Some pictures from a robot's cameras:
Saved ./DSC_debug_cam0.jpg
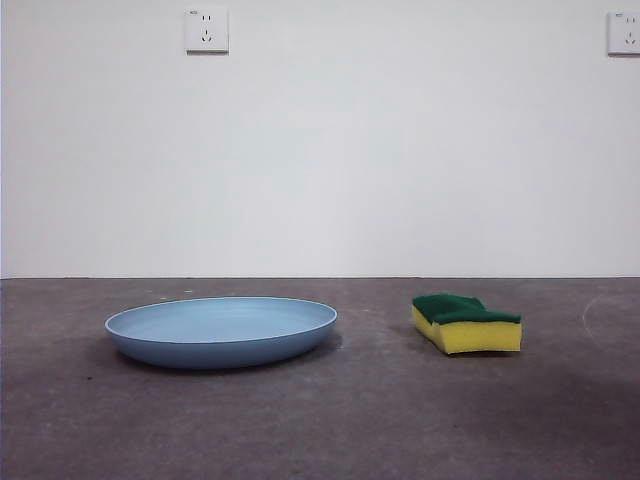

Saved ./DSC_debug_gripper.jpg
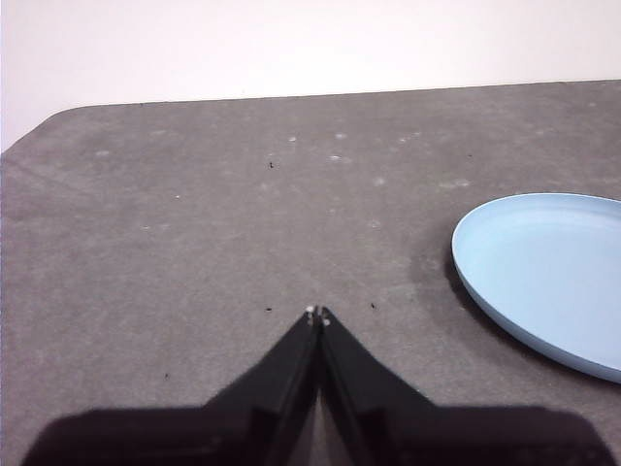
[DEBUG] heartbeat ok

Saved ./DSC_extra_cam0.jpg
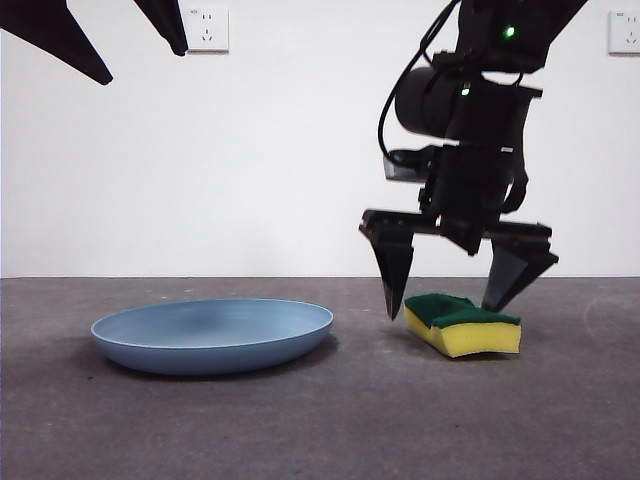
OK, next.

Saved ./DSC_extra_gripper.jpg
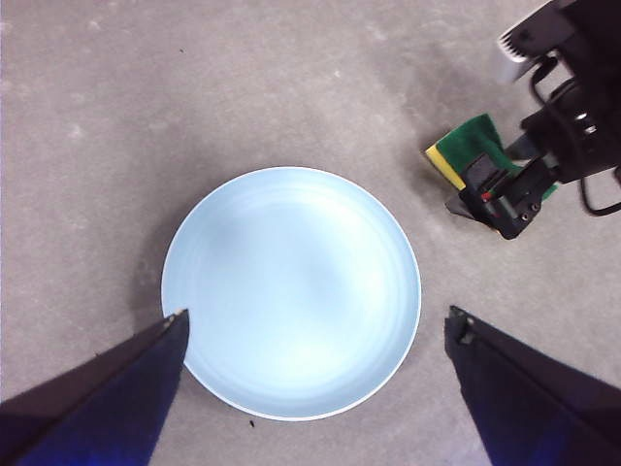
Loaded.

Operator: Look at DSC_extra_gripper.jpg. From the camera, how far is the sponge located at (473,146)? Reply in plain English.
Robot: The depth of the sponge located at (473,146) is 16.0 inches.
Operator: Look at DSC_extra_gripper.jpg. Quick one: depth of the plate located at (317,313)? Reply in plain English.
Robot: The distance from the camera to the plate located at (317,313) comes out to 14.2 inches.
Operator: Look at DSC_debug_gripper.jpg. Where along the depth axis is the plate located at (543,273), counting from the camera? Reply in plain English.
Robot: The plate located at (543,273) lies at roughly 12.9 inches from the camera.
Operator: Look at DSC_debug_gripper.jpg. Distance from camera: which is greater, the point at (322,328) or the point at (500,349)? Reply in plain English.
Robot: Of the point at (322,328) and the point at (500,349), the camera is farther from the point at (500,349).
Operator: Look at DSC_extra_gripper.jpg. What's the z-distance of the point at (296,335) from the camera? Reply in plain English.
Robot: The camera sees the point at (296,335) at a depth of 13.8 inches.
